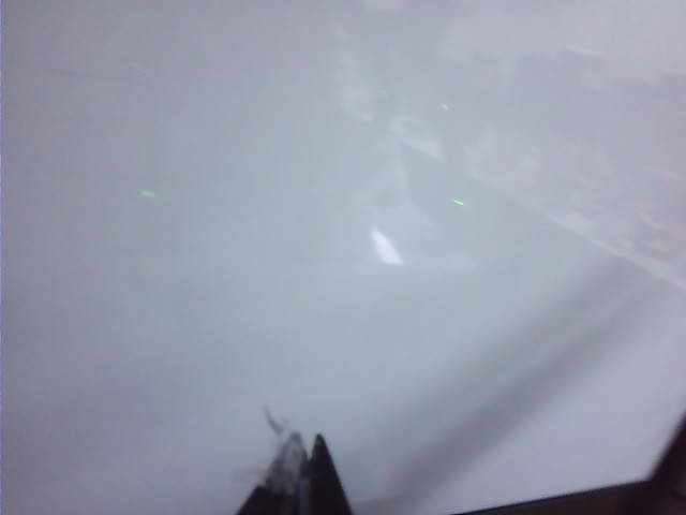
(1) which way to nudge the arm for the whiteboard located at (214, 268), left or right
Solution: Left
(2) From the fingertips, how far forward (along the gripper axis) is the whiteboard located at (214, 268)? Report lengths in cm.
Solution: 25.0 cm
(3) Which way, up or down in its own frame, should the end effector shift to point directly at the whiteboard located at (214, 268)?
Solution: Down
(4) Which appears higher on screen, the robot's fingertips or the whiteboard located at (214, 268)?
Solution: The whiteboard located at (214, 268)
